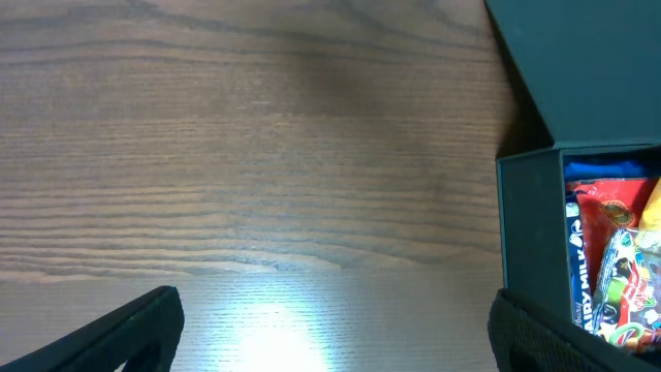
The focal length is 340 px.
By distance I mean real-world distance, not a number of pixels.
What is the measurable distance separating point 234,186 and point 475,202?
22.8 centimetres

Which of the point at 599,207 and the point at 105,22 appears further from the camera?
the point at 105,22

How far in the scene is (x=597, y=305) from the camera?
0.264 metres

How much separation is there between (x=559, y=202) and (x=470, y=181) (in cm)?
8.5

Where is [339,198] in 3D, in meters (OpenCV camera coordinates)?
(0.005, 0.011, 0.314)

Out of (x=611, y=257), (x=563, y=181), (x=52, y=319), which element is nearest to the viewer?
(x=563, y=181)

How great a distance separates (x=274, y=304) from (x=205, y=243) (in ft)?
0.276

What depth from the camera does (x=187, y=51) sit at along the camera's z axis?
309mm

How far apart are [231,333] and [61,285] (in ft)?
0.513

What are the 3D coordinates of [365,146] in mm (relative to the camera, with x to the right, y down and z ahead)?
(30, -38, 317)

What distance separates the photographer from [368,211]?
1.035 ft

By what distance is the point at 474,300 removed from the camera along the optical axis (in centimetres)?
32.0

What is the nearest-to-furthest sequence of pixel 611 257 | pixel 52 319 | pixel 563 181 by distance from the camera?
pixel 563 181, pixel 611 257, pixel 52 319

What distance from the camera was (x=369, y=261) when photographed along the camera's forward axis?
31.4 centimetres

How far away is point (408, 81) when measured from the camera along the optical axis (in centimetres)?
32.2

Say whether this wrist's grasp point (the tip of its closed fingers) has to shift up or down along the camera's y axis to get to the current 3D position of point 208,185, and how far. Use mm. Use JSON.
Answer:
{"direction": "up", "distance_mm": 35}

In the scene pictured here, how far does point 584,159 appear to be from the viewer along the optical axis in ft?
0.937

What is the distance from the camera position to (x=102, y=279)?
297 millimetres

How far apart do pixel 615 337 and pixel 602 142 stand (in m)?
0.158

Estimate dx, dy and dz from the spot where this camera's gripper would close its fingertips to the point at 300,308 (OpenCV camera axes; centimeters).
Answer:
(-3.0, 7.8, 21.4)

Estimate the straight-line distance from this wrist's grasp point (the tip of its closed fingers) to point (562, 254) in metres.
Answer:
0.229

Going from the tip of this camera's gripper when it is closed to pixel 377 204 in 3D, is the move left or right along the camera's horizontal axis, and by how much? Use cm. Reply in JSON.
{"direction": "right", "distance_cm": 4.2}

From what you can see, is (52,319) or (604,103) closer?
(604,103)

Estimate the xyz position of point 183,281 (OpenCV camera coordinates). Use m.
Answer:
(-0.136, 0.086, 0.302)

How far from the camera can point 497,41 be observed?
1.082ft

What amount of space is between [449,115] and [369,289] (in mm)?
184
